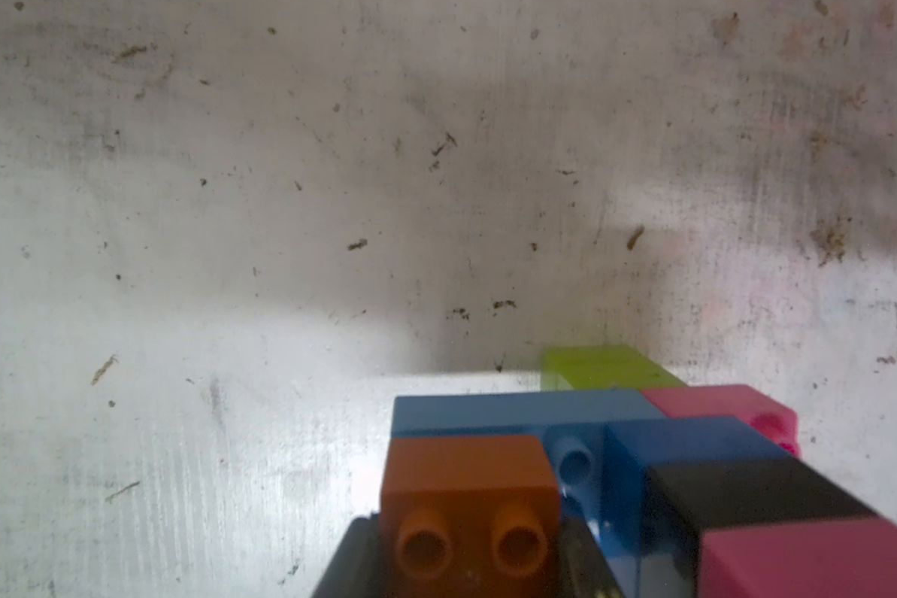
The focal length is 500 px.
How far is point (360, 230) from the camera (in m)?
0.159
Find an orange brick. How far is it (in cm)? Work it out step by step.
Location: (468, 560)
Edges: (387, 554), (553, 552)
Size in the image = √((553 − 387)² + (554 − 552)²) = 166 px
Actual size ≈ 2.8 cm
Distance from the camera = focal length × actual size / size in the image = 500 × 2.8 / 166 = 8.4 cm
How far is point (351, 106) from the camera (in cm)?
15.5
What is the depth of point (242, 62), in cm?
15.0
